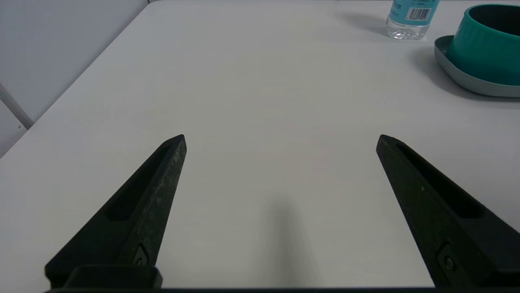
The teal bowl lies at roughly 28.7 cm from the camera.
